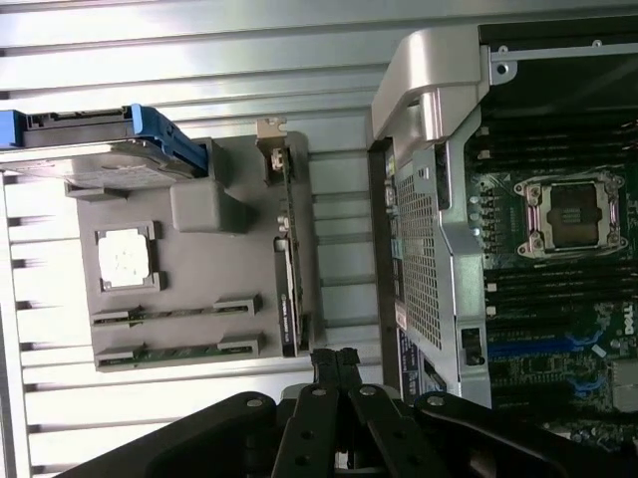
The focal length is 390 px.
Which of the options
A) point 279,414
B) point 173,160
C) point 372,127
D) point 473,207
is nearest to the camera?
point 279,414

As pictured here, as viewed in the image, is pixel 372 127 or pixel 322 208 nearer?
pixel 372 127

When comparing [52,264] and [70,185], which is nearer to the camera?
[70,185]

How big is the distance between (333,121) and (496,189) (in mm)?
162

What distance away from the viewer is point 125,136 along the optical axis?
215mm

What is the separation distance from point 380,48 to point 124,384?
40.2 cm

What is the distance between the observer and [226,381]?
1.217 feet

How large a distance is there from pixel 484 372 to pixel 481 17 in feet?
1.089

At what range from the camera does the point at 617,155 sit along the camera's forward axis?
1.152 ft

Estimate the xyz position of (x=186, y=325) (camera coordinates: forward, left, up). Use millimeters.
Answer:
(362, 121, -75)

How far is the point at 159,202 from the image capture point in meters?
0.360

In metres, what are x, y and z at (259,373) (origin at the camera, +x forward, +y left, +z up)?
(0.371, 0.055, -0.123)

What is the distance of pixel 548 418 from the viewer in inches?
14.05

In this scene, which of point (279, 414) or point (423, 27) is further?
point (423, 27)

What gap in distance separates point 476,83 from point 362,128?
0.564 feet

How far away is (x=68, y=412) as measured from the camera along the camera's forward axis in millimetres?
372

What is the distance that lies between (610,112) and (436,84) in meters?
0.250

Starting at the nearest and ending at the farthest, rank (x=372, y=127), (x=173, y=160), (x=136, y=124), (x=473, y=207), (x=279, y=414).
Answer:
(x=279, y=414), (x=136, y=124), (x=173, y=160), (x=372, y=127), (x=473, y=207)

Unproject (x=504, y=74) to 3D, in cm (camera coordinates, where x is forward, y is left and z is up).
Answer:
(20.6, -9.9, 9.0)

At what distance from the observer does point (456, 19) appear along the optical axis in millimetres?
367

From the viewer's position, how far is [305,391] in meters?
0.108

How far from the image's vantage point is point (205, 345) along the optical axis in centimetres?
36.2

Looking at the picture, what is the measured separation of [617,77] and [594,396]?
0.277m
